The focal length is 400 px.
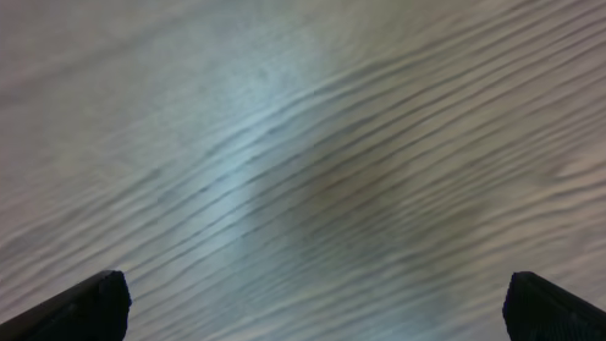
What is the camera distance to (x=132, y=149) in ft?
0.89

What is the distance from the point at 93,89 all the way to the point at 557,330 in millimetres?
283

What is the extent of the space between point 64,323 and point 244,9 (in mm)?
232

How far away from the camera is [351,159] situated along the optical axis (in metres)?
0.27

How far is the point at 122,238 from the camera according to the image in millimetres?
276

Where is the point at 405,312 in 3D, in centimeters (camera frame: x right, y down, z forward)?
(7.2, 9.9, 28.2)

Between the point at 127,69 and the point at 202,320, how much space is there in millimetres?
180

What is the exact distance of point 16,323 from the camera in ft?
0.23

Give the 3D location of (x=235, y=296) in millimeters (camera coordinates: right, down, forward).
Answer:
(-47, 87, 280)

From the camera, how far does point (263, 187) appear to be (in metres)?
0.27

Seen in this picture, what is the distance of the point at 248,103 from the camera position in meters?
0.27

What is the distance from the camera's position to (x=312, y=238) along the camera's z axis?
0.28m

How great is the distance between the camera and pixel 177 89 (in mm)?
267

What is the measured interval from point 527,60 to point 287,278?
8.83 inches

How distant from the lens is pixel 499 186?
274 millimetres

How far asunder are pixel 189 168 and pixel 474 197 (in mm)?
198

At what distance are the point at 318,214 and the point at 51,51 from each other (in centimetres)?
21.1

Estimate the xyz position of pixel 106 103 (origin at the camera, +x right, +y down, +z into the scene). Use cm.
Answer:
(-13.3, -4.6, 26.8)
